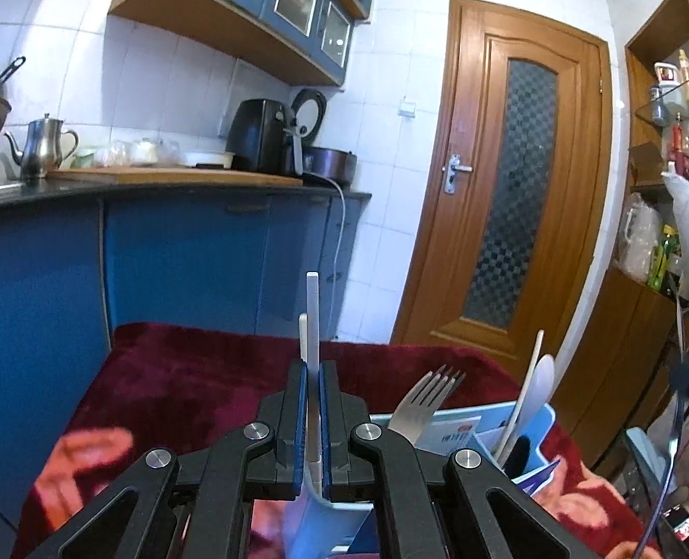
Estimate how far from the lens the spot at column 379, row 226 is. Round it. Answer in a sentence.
The camera's distance to the spot at column 379, row 226 comes out to 59 inches.

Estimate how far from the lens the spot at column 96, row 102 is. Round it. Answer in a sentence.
The camera's distance to the spot at column 96, row 102 comes out to 24 inches.

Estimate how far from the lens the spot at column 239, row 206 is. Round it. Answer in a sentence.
The camera's distance to the spot at column 239, row 206 comes out to 26 inches.

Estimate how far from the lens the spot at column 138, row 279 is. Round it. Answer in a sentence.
The camera's distance to the spot at column 138, row 279 comes out to 18 inches.

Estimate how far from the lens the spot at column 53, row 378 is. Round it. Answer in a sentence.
The camera's distance to the spot at column 53, row 378 comes out to 12 inches.

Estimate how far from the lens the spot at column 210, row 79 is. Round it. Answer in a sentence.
The camera's distance to the spot at column 210, row 79 comes out to 38 inches.

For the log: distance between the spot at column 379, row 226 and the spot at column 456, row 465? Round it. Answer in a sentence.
Going straight from the spot at column 379, row 226 to the spot at column 456, row 465 covers 58 inches.

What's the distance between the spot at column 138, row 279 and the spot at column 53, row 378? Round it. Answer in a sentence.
A straight line from the spot at column 138, row 279 to the spot at column 53, row 378 would be 9 inches long.

